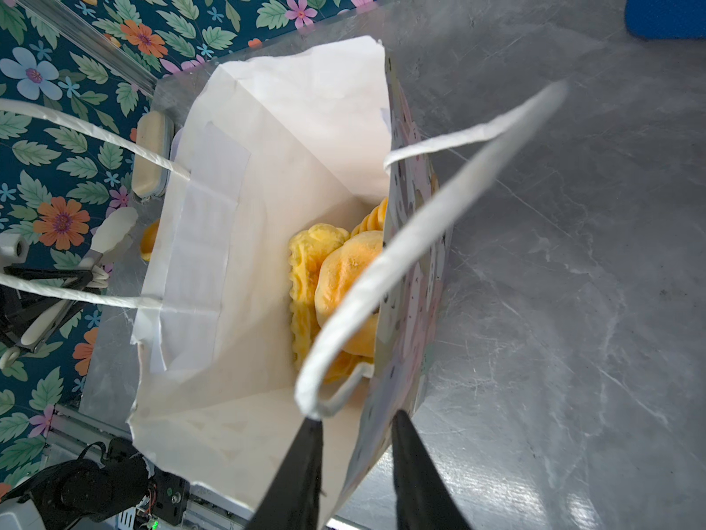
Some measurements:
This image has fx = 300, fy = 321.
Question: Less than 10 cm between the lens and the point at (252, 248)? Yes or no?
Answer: no

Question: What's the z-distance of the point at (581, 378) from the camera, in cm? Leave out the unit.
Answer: 30

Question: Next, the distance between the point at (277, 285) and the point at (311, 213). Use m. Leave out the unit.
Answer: 0.08

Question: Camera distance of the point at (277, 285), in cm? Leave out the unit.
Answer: 27

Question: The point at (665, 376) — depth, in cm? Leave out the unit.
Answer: 27

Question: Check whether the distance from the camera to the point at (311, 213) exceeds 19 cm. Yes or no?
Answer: yes

